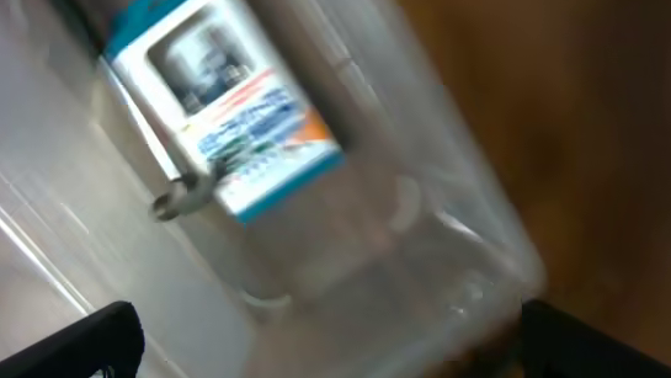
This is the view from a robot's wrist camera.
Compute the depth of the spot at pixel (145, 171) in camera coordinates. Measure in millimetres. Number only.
264
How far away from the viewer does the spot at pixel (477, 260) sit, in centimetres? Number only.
29.2
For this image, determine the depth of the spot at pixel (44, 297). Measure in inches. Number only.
10.9
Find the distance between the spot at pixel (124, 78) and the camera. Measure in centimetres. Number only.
22.5
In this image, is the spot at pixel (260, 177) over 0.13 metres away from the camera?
Yes
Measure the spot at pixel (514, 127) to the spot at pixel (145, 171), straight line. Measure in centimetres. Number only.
25.0
